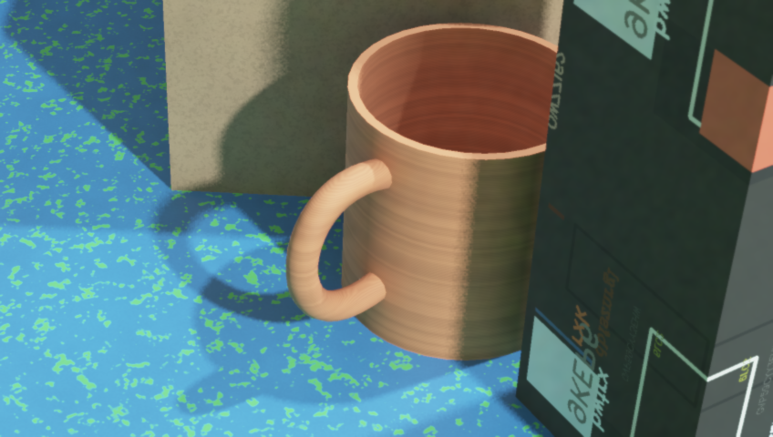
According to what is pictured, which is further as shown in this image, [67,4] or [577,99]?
[67,4]

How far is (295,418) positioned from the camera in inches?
20.72

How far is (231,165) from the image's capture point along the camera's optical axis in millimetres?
611

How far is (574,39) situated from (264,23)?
0.156m

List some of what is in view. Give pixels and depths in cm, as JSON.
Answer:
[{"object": "mug", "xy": [431, 204], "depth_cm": 51.5}]

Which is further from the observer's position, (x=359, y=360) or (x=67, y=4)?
(x=67, y=4)

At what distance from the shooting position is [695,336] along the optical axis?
0.444m

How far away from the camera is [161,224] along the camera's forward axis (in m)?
0.602

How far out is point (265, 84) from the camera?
58.9 cm

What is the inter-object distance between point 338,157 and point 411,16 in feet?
0.210

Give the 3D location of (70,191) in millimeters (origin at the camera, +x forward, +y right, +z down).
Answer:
(615, -115, -10)

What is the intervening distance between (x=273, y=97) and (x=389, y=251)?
89 millimetres

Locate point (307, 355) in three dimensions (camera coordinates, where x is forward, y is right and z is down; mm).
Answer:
(550, -26, 45)

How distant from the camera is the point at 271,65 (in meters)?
0.585

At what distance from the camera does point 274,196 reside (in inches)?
24.33

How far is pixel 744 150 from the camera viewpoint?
40.4cm

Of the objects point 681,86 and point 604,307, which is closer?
point 681,86

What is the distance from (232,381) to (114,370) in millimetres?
38
